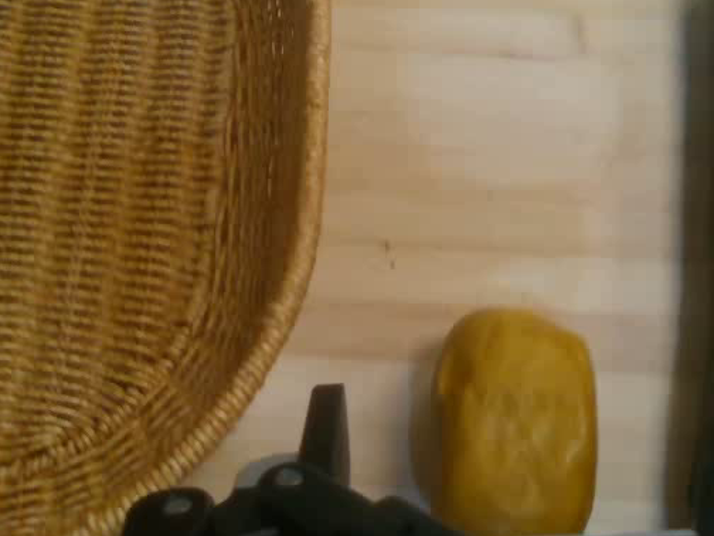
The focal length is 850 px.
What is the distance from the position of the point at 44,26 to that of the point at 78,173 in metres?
0.07

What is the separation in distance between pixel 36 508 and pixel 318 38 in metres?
0.19

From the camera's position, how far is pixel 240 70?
36.1 cm

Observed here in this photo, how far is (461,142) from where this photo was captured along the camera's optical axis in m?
0.36

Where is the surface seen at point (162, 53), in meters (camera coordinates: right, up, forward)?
(-0.083, 0.092, 0.367)

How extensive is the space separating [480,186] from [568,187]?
36 millimetres

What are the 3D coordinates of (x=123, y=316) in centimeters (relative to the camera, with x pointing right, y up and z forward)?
(-8.9, -1.9, 33.0)

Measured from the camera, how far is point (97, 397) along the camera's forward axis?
32.2cm

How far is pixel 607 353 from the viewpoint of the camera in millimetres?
330

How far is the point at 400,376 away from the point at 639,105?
0.16 metres

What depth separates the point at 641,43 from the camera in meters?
0.38

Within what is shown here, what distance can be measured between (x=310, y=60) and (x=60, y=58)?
13.5cm

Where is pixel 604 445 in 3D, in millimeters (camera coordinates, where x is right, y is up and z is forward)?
(92, -66, 319)

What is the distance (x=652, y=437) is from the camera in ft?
1.05

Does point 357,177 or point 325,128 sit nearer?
point 325,128

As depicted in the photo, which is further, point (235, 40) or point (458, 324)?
point (235, 40)

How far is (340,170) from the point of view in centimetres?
35.5

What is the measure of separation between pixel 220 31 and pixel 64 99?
0.07 metres

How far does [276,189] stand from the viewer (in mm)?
319

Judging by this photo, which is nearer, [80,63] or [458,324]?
[458,324]

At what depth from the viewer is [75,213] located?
0.34 metres
